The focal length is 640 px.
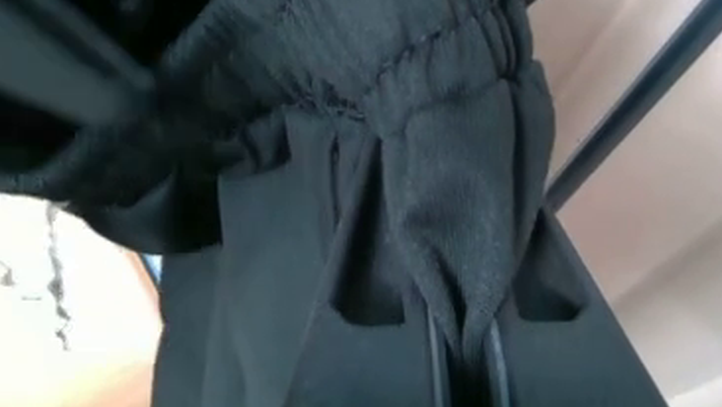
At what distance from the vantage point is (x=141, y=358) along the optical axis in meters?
1.218

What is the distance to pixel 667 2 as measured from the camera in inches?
22.27

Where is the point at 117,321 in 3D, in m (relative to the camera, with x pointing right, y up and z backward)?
(-0.460, -0.221, -1.241)

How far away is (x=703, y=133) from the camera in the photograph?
0.599 meters

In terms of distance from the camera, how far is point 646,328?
2.470ft

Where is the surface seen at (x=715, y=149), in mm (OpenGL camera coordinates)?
(344, 52, -595)

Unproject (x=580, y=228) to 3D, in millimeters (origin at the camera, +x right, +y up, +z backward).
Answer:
(271, -30, -773)

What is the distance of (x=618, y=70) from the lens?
0.630 meters

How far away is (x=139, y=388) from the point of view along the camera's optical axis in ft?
3.921

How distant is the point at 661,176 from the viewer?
654 millimetres

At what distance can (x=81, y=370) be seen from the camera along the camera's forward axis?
1180 mm

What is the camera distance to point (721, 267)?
0.643 m
